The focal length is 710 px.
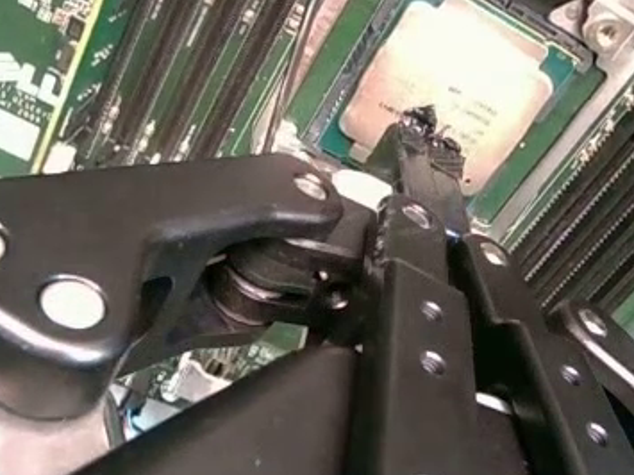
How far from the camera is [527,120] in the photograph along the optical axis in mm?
172

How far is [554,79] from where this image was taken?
0.169 metres

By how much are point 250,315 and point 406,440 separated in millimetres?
47

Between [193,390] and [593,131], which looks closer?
[593,131]

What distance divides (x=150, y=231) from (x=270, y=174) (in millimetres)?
29

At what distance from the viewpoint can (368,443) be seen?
6.8 cm

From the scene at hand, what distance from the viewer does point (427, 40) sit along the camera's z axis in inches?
6.46

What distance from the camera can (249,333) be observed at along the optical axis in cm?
11.2

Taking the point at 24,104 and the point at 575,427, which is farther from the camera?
the point at 24,104

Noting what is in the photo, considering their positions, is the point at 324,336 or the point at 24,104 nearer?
the point at 324,336

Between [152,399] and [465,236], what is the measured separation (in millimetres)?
153

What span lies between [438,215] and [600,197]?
0.257 ft

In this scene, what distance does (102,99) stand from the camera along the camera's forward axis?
182 millimetres

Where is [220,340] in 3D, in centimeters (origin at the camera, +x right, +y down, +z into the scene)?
(-1.5, 1.6, 11.0)

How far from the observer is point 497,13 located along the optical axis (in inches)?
6.39

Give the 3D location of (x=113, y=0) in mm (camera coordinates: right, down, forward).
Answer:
(-43, -50, 149)

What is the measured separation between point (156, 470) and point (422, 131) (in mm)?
116

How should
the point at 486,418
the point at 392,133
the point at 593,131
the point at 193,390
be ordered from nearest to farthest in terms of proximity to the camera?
the point at 486,418, the point at 392,133, the point at 593,131, the point at 193,390

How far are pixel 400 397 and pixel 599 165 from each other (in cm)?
13.2

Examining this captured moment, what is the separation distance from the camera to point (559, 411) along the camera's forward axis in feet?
0.280

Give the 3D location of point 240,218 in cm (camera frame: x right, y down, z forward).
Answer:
(-1.1, -0.3, 10.0)

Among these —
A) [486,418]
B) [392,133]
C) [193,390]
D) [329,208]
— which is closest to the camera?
[486,418]

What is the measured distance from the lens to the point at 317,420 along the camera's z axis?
7.7 centimetres
